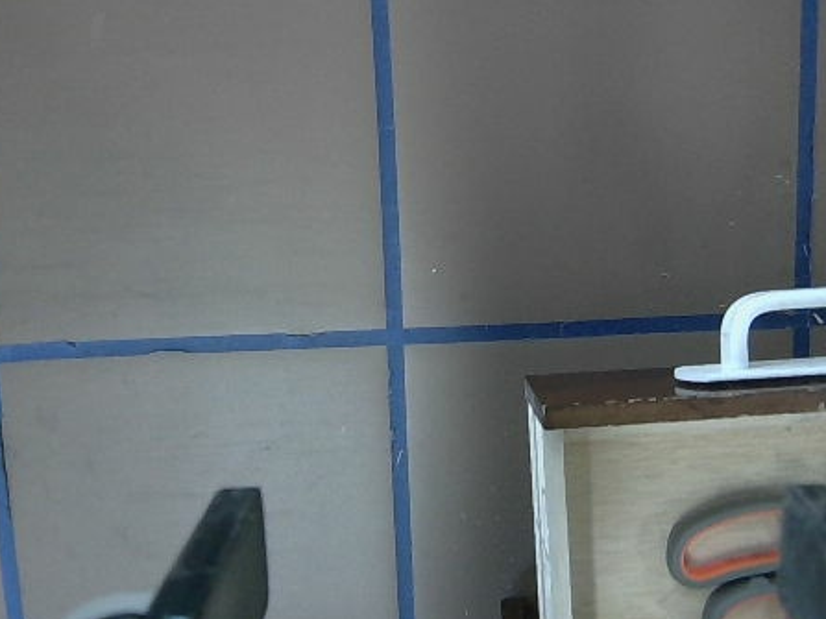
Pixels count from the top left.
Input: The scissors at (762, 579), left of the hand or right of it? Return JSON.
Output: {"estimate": "right"}
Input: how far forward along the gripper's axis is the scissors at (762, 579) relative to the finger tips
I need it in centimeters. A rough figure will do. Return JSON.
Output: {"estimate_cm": 21}
